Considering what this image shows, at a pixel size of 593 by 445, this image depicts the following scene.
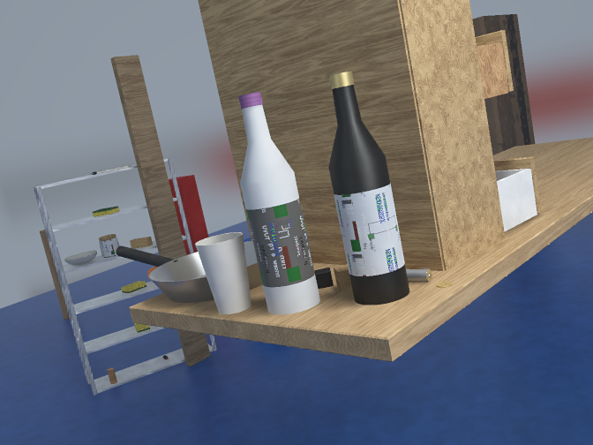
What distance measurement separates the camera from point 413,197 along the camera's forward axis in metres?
0.906

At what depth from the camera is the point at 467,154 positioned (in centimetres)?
93.9

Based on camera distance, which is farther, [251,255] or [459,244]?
[251,255]

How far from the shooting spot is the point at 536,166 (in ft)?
5.443

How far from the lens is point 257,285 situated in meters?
1.026

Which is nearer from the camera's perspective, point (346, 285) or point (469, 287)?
point (469, 287)

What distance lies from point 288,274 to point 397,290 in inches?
5.81

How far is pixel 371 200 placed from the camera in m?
0.789

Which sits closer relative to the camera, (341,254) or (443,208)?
(443,208)

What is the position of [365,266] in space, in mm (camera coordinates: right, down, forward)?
(90, 57, 807)

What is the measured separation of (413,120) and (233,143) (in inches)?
16.86

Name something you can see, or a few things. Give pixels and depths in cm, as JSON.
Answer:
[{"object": "cube", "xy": [324, 278], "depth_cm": 93.8}, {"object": "cup", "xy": [226, 271], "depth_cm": 89.0}, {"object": "bottle", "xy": [275, 218], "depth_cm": 82.8}]

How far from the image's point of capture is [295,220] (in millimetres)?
840

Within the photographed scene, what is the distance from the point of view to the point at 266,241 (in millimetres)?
837

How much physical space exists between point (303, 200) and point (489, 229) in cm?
31.5

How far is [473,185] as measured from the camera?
0.949 metres

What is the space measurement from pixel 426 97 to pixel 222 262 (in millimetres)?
370

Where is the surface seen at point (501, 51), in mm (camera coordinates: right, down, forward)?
(338, -281, 1026)
